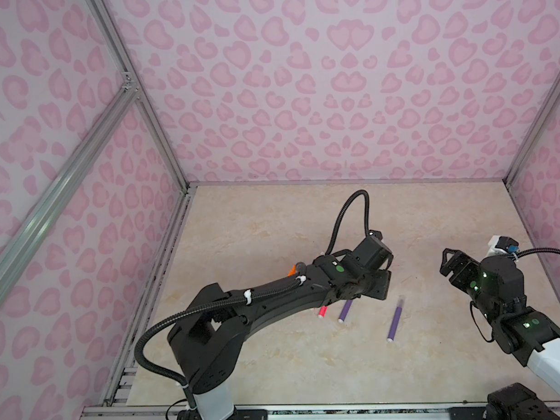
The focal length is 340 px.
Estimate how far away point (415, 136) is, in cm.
112.7
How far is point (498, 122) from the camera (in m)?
1.084
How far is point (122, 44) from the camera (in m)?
0.870
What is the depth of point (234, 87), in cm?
98.9
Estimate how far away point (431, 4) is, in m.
0.836
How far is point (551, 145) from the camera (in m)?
1.048
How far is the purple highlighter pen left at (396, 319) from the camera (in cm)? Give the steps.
True size ≈ 13.1 cm
Endpoints: (389, 342), (404, 296)
Size in pixels = sqrt((404 - 389)^2 + (342 - 296)^2) = 48 px
Depth = focal length * true size / size in pixels = 340 * 13.1 / 48 = 92.8 cm
